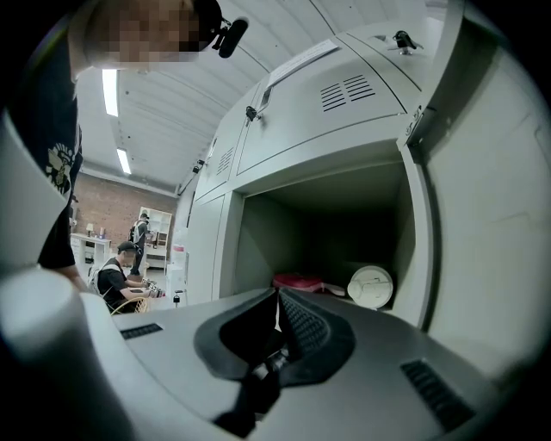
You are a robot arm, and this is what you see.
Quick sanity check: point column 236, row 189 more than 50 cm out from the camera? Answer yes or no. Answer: no
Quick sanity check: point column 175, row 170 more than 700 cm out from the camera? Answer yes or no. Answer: no
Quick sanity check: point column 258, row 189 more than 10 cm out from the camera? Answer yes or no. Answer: yes
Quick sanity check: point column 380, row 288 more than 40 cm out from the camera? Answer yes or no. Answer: no
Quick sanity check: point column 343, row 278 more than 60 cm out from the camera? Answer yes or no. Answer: no
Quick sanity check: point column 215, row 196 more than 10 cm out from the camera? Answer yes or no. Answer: yes
